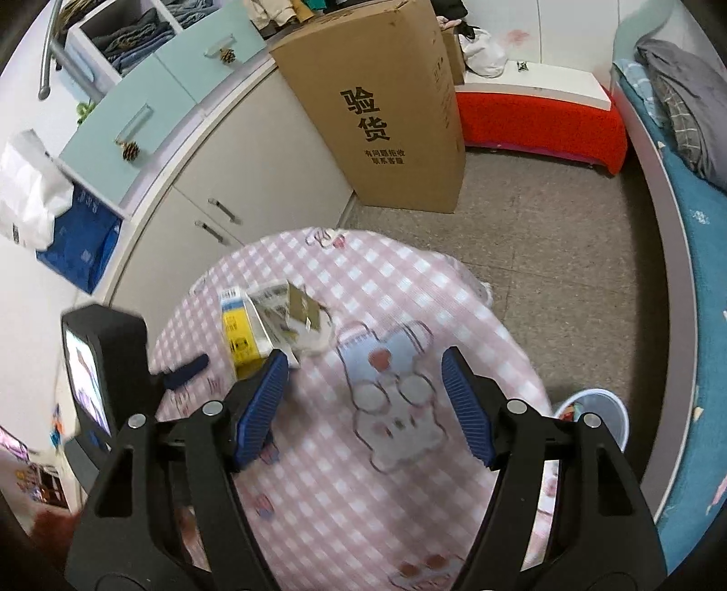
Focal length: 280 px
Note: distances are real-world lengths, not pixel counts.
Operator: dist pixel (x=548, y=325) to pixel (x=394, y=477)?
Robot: The direct distance between pixel (x=548, y=325) and pixel (x=394, y=477) works out to 83.9cm.
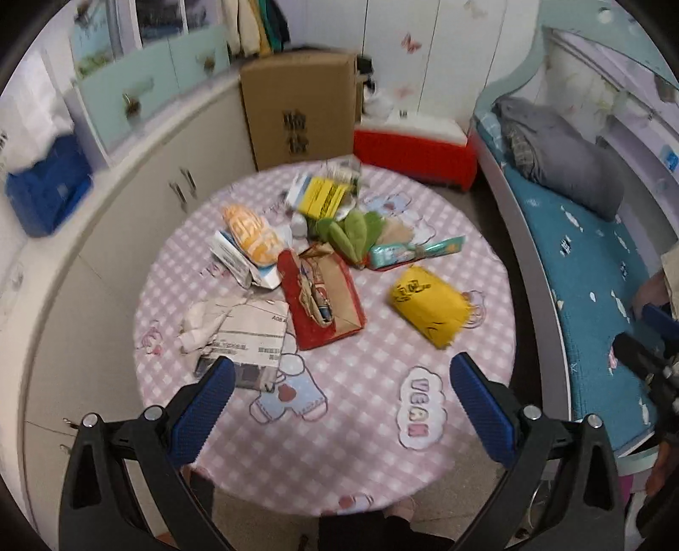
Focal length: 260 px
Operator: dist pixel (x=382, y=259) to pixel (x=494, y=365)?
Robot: The direct distance between pixel (x=382, y=259) and pixel (x=494, y=365) works out to 20.6cm.
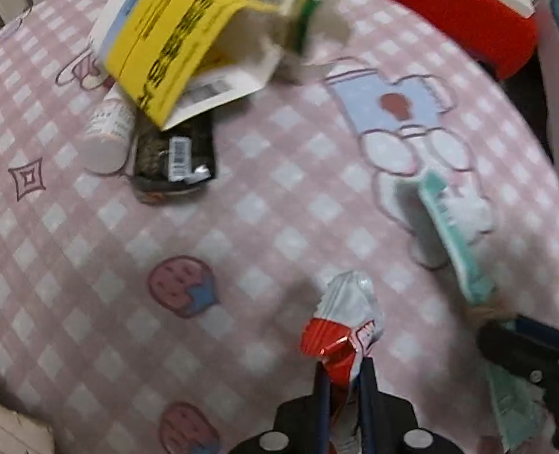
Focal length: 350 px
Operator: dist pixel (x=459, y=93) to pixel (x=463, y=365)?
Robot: The direct distance between pixel (x=459, y=93) and pixel (x=463, y=365) works out to 17.4cm.
